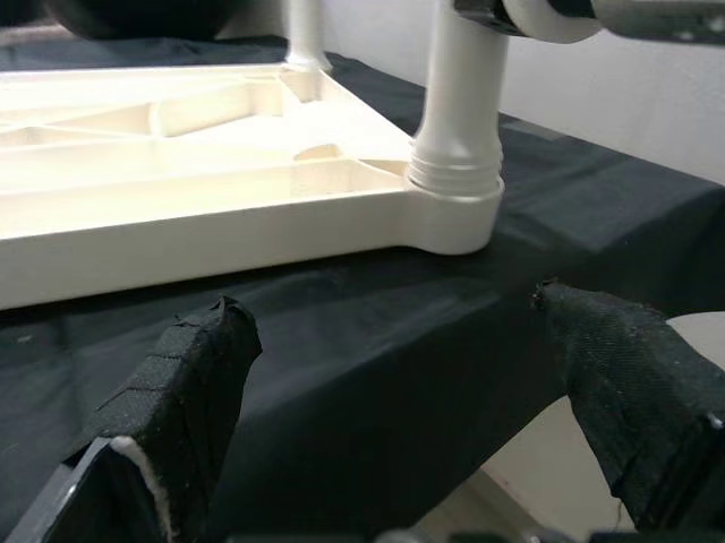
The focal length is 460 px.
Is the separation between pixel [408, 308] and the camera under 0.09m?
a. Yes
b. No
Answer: b
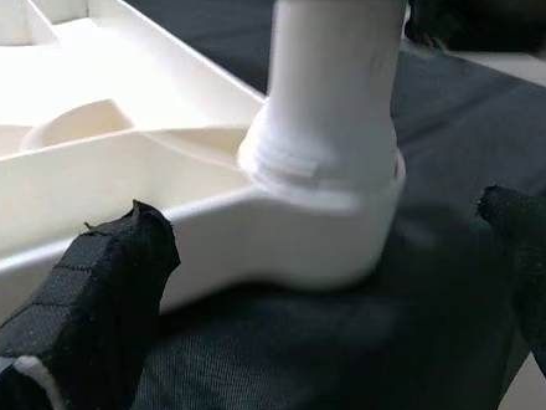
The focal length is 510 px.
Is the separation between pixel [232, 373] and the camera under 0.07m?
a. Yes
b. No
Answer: b
